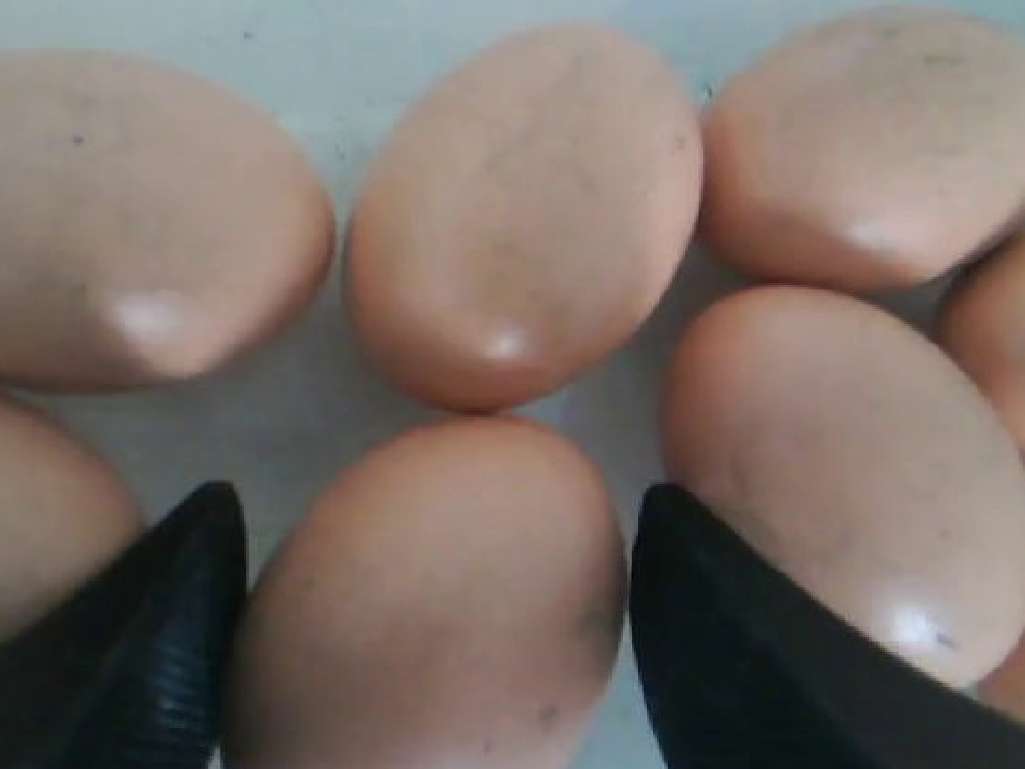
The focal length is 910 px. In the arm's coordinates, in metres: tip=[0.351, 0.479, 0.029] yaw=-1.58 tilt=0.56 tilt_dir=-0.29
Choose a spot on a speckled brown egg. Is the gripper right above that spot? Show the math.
Speckled brown egg: at (875, 148)
Going straight down, the gripper lands at: (444, 548)
Gap right in the image ≈ 0.051 m
Gap up in the image ≈ 0.051 m
Image right, in the arm's axes = (cos(yaw), sin(yaw)) = (cos(-1.58), sin(-1.58)) = (-0.009, -1.000)
Image up, in the arm's axes = (-sin(yaw), cos(yaw)) = (1.000, -0.009)
Move = gap right × image right + gap up × image up = 0.051 × (-0.009, -1.000) + 0.051 × (1.000, -0.009) = (0.051, -0.051) m
Target = tip + move = (0.351, 0.479) + (0.051, -0.051) = (0.402, 0.428) m
Length of the move = √(0.051² + (-0.051)²) = 0.072 m
Lined up (within 0.02 m)? 0.072 ≥ 0.02, so no
